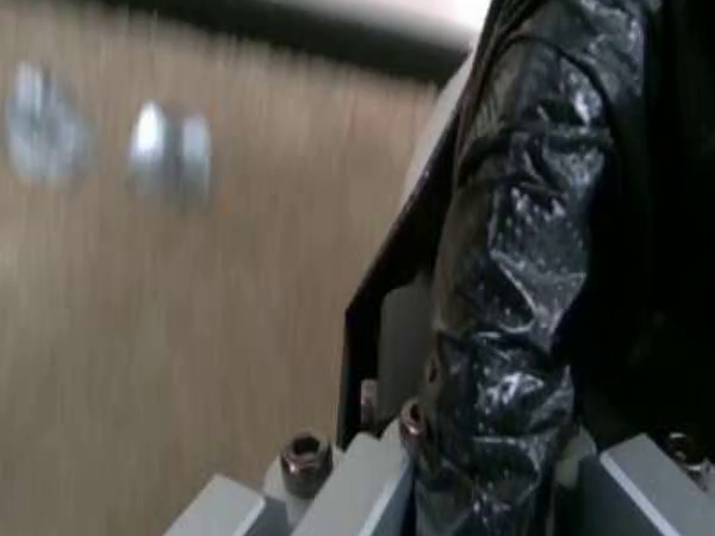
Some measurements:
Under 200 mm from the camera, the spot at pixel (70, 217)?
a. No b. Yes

a

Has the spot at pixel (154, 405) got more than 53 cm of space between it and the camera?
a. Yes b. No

b

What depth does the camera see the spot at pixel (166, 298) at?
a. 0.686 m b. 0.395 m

b

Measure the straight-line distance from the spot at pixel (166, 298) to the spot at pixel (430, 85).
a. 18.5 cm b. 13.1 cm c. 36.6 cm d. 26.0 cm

d

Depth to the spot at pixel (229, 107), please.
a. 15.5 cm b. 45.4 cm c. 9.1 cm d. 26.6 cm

b

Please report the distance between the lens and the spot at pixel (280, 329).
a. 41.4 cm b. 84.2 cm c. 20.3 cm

a

